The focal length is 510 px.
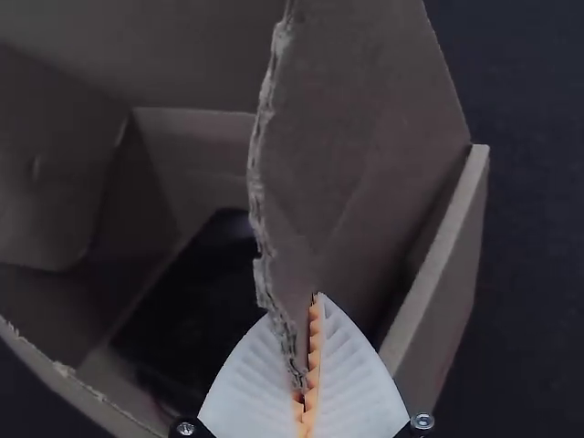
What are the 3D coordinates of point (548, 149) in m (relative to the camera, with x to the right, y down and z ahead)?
(0.132, -0.043, 0.232)

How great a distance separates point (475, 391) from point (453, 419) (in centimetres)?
1.6

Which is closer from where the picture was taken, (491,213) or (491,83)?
(491,213)

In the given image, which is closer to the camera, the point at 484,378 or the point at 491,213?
the point at 484,378

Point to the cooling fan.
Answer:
[196,311]

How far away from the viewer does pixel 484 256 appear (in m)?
0.226

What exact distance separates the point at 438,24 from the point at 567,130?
0.114m

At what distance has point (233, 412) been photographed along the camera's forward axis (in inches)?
4.13

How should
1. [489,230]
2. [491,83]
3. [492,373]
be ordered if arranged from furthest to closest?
[491,83], [489,230], [492,373]

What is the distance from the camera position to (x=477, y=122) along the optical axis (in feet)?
0.835

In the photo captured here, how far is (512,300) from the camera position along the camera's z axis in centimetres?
21.3

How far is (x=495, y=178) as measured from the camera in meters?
0.239

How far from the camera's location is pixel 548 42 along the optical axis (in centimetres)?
25.5

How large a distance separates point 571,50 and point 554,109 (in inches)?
2.04

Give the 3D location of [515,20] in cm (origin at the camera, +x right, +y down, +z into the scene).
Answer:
(14.0, -13.6, 27.0)

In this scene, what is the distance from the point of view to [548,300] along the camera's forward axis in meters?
0.205

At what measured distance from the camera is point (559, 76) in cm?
24.4

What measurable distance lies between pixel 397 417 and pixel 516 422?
125 millimetres
